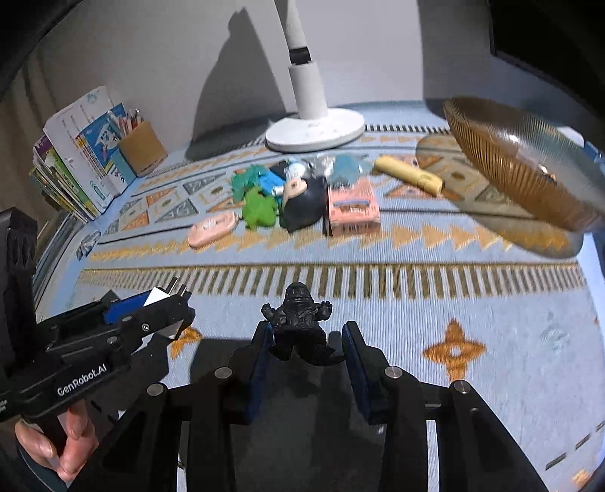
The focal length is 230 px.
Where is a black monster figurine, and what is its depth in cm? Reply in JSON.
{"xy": [299, 322], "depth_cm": 11.6}
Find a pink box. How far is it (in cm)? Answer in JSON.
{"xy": [354, 208], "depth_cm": 17.8}
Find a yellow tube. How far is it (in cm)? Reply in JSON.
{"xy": [410, 175], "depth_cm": 20.8}
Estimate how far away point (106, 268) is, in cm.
25.5
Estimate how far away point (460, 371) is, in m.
0.110
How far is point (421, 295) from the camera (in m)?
0.146
